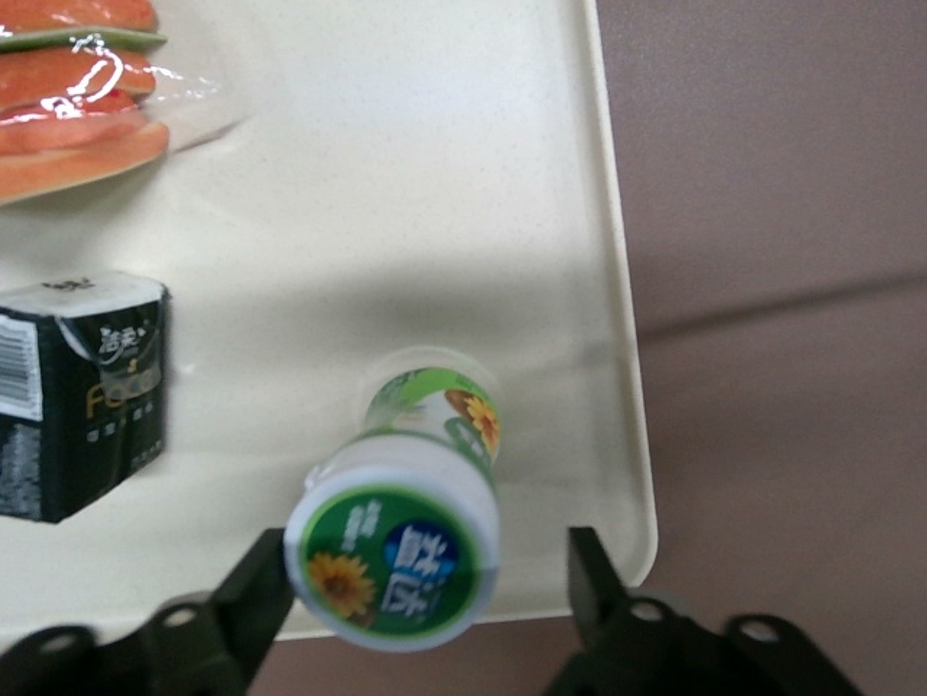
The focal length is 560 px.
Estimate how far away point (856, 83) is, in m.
0.17
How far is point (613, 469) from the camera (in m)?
0.21
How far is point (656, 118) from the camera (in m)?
0.18
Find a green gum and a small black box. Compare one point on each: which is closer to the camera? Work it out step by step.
Green gum: pixel (401, 528), depth ≈ 13.1 cm
Small black box: pixel (76, 396), depth ≈ 17.5 cm
Comparison: 13.1 < 17.5
Closer: green gum
